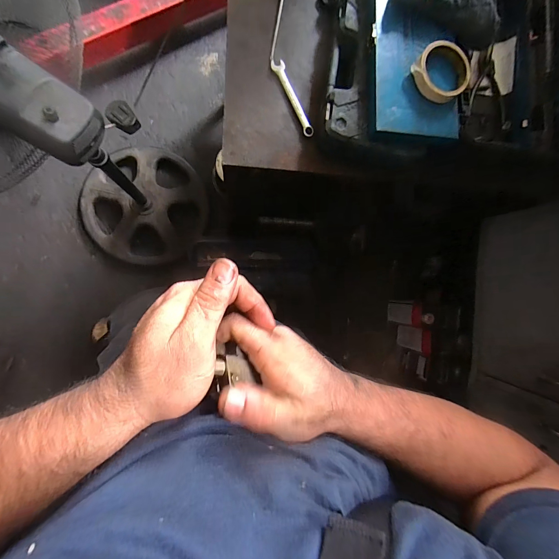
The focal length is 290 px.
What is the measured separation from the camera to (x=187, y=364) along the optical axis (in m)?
0.171

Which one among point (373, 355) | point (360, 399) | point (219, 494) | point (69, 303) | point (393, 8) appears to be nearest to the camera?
point (219, 494)

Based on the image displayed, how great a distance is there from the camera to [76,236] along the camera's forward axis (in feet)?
3.835

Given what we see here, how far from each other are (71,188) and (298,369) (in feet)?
4.349

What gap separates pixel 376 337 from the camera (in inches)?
54.52

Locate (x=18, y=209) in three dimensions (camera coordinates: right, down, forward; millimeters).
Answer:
(-1009, -269, 1123)

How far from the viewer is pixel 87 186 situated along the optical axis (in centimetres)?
116.4

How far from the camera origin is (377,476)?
0.241m

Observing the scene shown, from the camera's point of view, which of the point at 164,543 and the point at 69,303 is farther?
the point at 69,303

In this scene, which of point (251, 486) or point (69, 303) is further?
point (69, 303)

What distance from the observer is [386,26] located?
1.540ft

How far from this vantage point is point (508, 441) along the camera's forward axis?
0.258m

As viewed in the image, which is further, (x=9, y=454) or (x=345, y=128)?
(x=345, y=128)

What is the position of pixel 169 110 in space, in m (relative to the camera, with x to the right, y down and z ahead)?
(-0.480, -0.739, 1.270)

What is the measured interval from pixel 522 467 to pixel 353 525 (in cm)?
18.7

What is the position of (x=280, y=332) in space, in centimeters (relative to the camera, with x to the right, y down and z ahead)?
(0.0, 4.2, 23.1)

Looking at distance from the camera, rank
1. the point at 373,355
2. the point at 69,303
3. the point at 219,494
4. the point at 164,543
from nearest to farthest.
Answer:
the point at 164,543, the point at 219,494, the point at 69,303, the point at 373,355

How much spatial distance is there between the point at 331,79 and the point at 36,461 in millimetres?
606

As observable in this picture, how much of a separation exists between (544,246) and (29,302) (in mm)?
1710

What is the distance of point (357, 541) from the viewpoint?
15.7 cm

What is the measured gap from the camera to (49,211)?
115.0 cm

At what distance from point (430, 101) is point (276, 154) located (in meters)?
0.270

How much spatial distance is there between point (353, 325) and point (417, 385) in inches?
14.32
